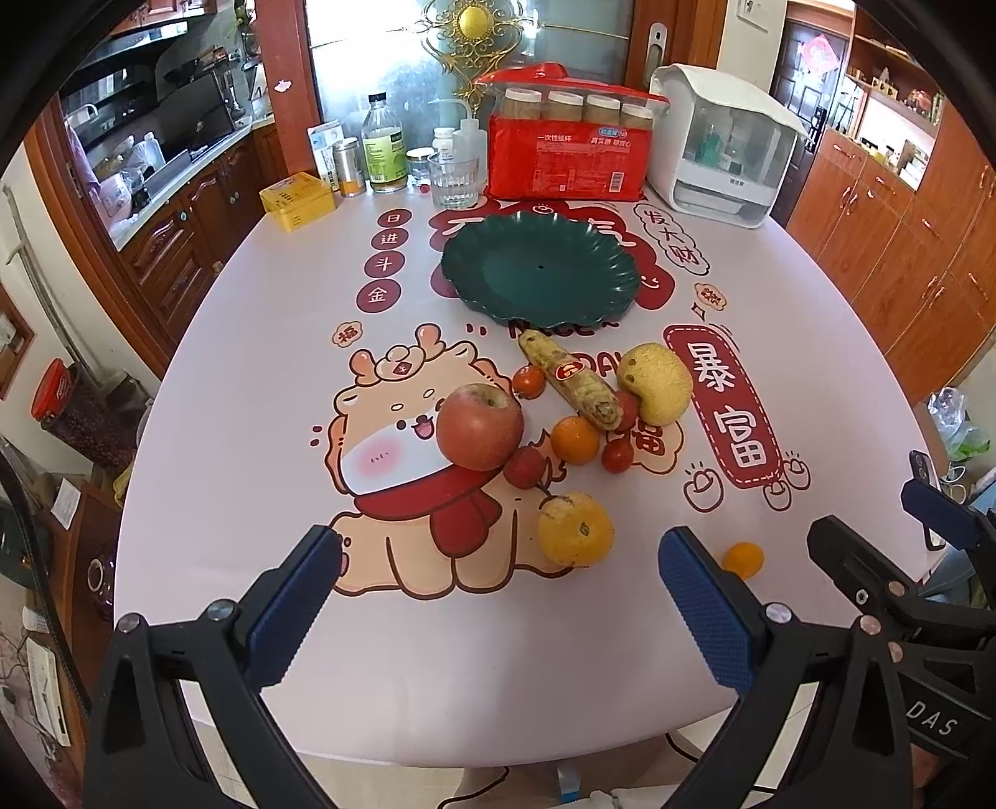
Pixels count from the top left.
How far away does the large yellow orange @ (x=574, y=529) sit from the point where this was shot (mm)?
238 millimetres
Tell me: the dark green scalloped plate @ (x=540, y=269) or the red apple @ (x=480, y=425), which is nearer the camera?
The red apple
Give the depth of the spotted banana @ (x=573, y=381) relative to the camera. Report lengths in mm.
312 millimetres
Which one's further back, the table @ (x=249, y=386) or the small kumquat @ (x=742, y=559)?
The table
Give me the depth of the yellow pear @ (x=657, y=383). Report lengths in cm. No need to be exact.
29 centimetres
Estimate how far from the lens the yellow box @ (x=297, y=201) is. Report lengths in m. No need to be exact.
0.50 metres
